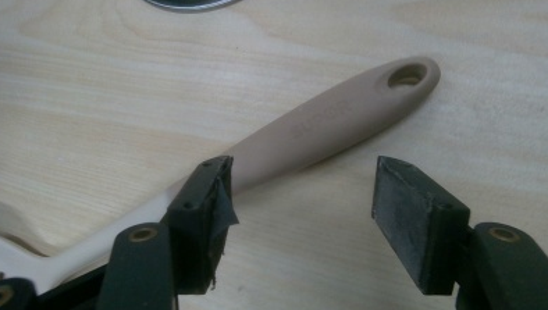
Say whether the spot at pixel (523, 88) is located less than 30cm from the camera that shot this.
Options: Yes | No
Yes
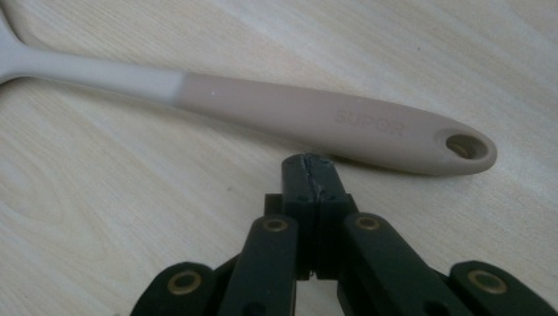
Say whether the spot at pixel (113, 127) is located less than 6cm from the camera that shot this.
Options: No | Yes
No
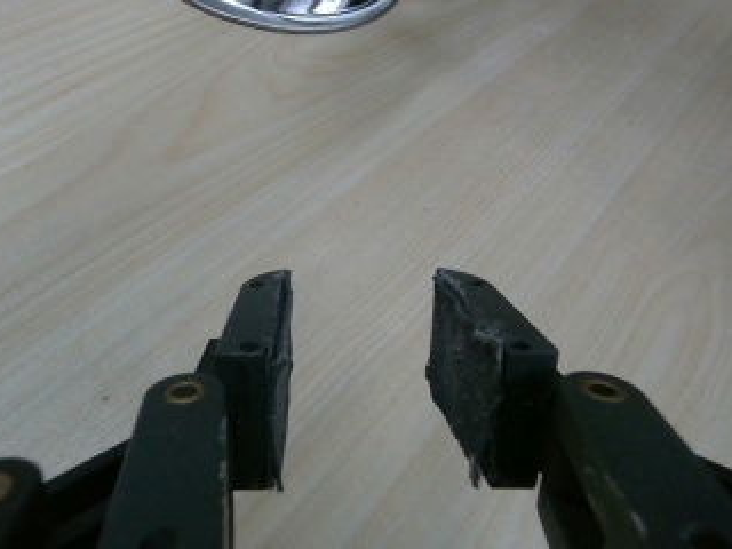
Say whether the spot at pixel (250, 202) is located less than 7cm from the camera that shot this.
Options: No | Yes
No
